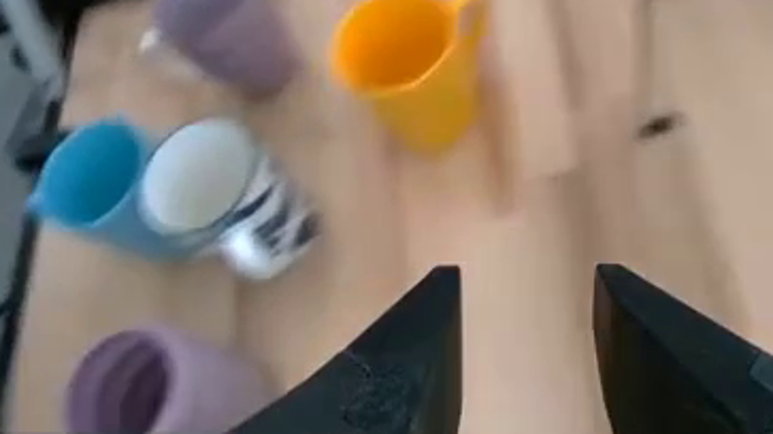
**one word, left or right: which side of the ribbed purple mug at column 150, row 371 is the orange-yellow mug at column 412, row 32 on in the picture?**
right

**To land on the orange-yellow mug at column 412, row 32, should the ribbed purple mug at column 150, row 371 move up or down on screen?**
up

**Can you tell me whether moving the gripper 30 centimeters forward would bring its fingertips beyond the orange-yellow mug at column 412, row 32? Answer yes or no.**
no

